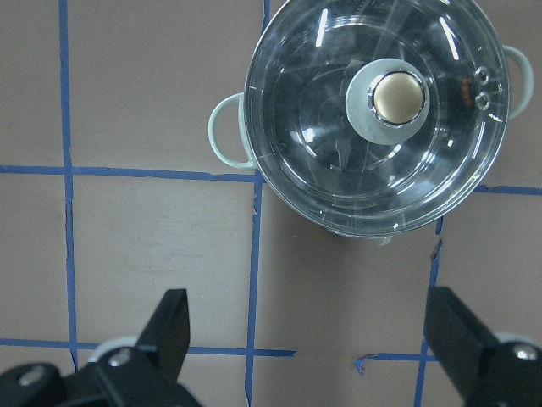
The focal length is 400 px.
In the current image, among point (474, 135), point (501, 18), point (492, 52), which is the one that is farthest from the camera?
point (501, 18)

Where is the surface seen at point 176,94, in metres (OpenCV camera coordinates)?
(-0.123, -0.131, 0.482)

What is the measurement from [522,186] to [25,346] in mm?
687

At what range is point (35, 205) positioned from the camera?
499mm

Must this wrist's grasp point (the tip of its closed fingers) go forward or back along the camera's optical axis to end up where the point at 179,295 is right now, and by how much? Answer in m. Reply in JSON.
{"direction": "back", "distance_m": 0.023}

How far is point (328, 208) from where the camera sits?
1.260ft

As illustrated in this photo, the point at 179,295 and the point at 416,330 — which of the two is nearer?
the point at 179,295

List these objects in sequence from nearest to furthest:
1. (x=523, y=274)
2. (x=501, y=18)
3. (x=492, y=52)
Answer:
1. (x=492, y=52)
2. (x=501, y=18)
3. (x=523, y=274)

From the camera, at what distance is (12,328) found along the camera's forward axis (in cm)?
52.4

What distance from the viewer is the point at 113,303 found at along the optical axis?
1.715 ft

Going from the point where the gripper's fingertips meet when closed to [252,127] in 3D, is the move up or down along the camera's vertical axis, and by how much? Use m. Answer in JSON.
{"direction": "up", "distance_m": 0.107}

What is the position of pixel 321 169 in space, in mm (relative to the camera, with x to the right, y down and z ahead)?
(49, -37, 451)

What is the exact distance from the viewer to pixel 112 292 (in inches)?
20.49

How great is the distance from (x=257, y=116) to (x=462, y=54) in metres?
0.198

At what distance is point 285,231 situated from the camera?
1.680ft

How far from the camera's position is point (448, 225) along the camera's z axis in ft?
1.689

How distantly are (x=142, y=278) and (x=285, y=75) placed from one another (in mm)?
315

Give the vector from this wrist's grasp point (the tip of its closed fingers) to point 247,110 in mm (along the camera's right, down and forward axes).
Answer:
(-39, -121, 197)

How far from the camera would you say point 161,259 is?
51.5 cm

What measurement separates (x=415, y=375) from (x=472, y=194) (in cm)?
25.9

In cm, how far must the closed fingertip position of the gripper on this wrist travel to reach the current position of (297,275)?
36.8

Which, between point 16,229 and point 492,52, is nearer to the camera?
point 492,52

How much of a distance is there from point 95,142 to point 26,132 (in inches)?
3.30

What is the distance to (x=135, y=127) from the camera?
1.599 ft

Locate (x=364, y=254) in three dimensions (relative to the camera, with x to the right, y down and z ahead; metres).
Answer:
(0.113, 0.069, 0.519)

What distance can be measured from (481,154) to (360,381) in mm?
352

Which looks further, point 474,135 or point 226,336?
point 226,336
